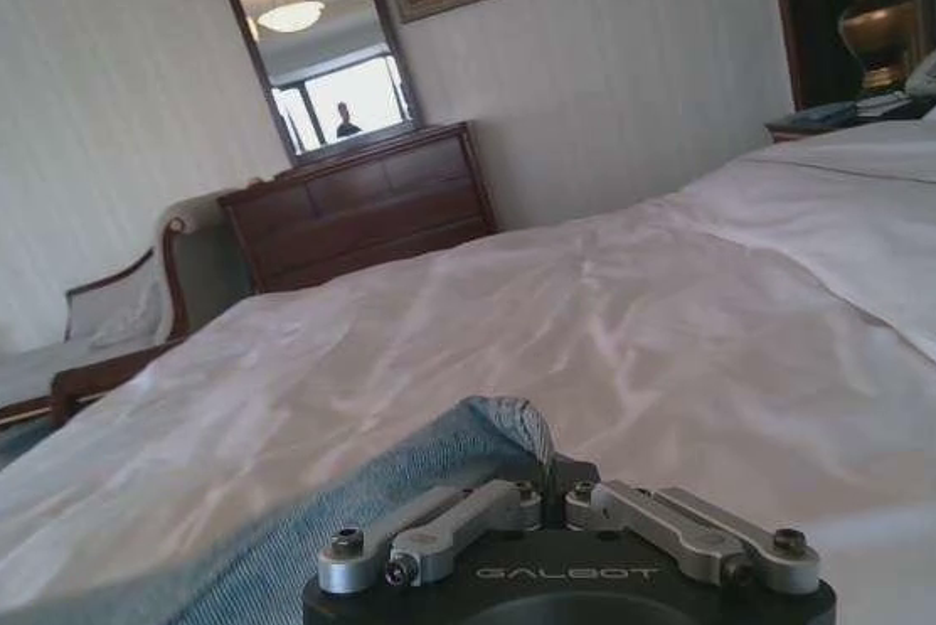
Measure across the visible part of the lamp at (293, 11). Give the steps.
True span ≈ 20.6 cm
Edge pixels: (274, 2), (315, 21)
Span in pixels = sqrt((315 - 274)^2 + (21 - 2)^2) = 45 px
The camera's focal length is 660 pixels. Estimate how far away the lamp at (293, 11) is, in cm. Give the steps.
Distance = focal length * true span / span in pixels = 660 * 20.6 / 45 = 302.1 cm
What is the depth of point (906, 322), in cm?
51.8
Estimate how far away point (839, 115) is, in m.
1.875
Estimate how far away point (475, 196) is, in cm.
290.3
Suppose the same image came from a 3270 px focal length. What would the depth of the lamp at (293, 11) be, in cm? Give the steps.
Distance = focal length * true span / span in pixels = 3270 * 20.6 / 45 = 1496.9 cm
